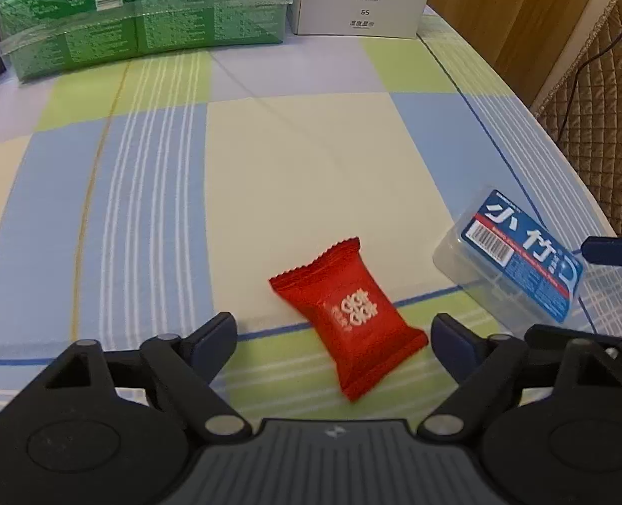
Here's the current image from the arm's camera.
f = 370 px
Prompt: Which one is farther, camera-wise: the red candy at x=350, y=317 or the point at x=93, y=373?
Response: The red candy at x=350, y=317.

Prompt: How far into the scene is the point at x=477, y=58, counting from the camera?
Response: Around 33.9 centimeters.

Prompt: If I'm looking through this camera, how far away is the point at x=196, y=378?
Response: Around 7.9 centimeters.

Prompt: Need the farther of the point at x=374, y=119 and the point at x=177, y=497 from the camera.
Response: The point at x=374, y=119.

